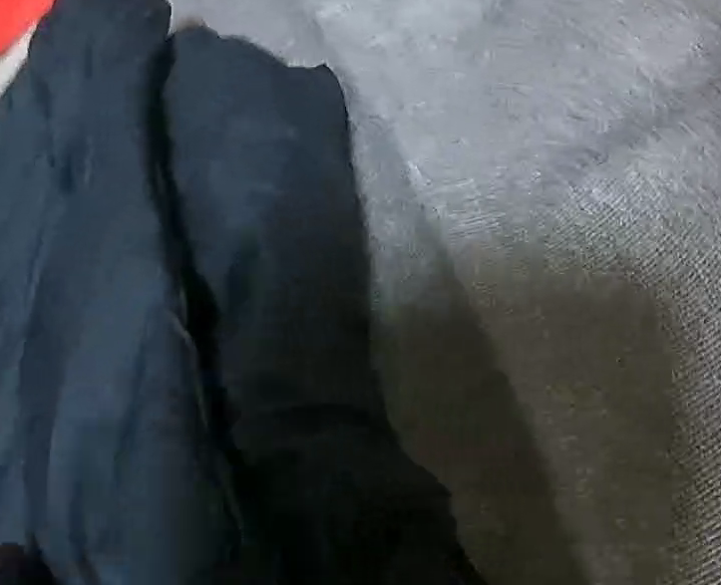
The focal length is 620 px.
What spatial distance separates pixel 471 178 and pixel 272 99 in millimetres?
63

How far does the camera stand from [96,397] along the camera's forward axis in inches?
5.06

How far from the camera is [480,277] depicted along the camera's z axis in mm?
136

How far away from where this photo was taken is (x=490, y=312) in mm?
131

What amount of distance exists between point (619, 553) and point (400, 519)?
0.042 m

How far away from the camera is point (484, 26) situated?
16.6 centimetres

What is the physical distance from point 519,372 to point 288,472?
0.166 ft

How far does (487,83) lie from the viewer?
15.8 cm

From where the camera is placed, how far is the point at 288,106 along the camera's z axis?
0.566 ft

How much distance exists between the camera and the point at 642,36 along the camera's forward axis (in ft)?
0.417

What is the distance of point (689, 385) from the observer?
98mm

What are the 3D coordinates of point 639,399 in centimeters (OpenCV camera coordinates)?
(5.2, 1.7, 10.4)

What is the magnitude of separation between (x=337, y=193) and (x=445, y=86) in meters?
0.045

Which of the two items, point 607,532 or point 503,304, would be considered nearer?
point 607,532

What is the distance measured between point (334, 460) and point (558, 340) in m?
0.051

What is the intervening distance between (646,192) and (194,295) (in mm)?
107

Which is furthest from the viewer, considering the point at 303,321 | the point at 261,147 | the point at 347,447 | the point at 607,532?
the point at 261,147

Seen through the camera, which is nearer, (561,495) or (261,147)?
(561,495)

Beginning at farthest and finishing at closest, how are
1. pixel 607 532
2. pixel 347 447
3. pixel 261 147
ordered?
pixel 261 147 → pixel 347 447 → pixel 607 532

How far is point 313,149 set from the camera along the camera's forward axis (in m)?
0.167

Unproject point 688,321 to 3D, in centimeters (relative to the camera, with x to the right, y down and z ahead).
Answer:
(6.1, 0.3, 10.2)

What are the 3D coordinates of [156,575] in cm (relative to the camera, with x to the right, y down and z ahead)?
(-3.6, 5.2, 9.9)

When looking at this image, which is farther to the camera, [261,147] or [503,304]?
[261,147]
